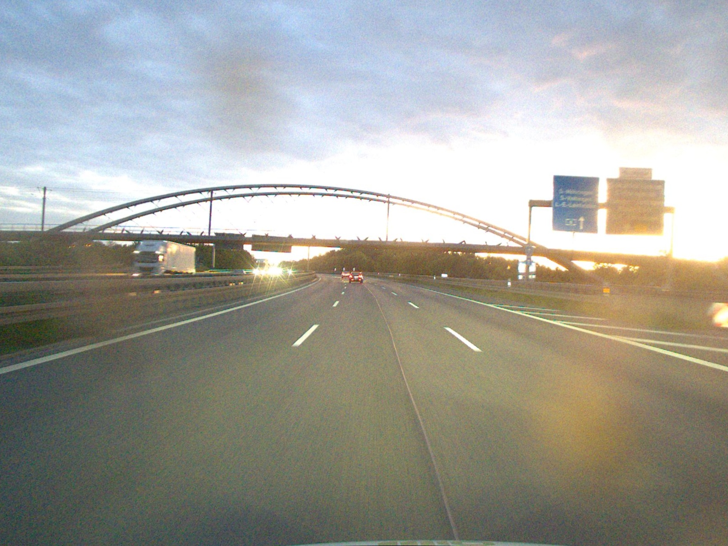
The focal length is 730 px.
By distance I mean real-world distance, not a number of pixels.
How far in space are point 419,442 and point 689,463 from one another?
7.61 feet

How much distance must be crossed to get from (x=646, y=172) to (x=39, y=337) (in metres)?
57.8

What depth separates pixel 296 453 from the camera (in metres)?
6.30

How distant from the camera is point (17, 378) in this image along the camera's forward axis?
34.9 ft

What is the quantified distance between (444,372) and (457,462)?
5.39 metres

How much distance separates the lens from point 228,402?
28.5 feet

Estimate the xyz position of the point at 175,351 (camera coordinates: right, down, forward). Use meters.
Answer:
(-3.59, 1.42, 14.21)

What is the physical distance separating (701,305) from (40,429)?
19.7 meters

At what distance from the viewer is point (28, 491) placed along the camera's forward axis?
5.23 meters

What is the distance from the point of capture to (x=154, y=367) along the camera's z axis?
11792 mm

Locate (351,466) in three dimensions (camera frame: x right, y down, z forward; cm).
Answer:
(-10, 147, 587)

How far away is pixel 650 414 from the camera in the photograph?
8.04 metres

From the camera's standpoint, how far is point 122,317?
23.0 metres

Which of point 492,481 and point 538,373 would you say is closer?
point 492,481

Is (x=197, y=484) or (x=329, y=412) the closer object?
(x=197, y=484)

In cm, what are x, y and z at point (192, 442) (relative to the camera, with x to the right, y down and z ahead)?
(-153, 145, 666)

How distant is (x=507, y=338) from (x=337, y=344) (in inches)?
168

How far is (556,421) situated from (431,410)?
1.41 m

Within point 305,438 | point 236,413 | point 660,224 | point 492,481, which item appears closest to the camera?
point 492,481

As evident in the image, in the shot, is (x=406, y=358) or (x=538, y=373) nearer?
(x=538, y=373)

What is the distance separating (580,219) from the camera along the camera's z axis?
62917 mm

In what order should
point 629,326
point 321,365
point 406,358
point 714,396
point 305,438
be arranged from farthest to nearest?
point 629,326 → point 406,358 → point 321,365 → point 714,396 → point 305,438

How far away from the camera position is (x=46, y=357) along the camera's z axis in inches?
512
